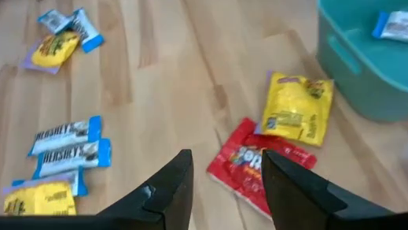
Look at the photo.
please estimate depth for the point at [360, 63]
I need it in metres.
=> 0.201 m
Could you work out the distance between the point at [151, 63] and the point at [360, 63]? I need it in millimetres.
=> 243 mm
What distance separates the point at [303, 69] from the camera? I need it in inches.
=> 11.5 in
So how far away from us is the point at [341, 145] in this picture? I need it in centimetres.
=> 24.6 cm
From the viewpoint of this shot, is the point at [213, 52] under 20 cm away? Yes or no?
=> No
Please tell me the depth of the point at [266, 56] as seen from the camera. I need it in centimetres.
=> 31.1 cm
